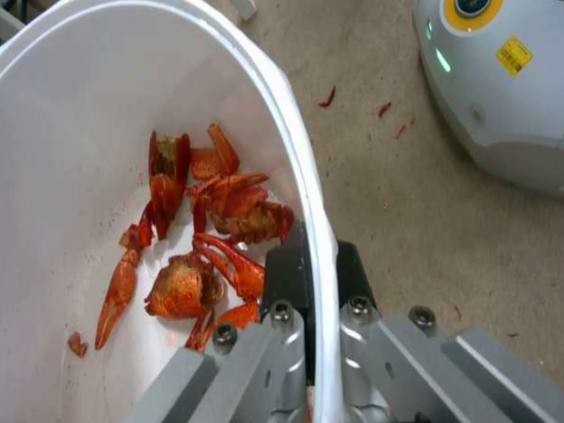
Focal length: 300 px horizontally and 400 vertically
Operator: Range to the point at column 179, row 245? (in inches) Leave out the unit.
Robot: 7.7
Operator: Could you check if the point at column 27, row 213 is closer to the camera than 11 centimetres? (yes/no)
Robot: No.
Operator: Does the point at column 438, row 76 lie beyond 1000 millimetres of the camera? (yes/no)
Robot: No.
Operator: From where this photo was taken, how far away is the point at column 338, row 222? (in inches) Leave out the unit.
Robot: 32.1
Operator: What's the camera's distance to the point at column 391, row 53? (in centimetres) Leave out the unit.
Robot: 81.9
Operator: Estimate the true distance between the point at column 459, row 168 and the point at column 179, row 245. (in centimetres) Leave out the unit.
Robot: 70.5
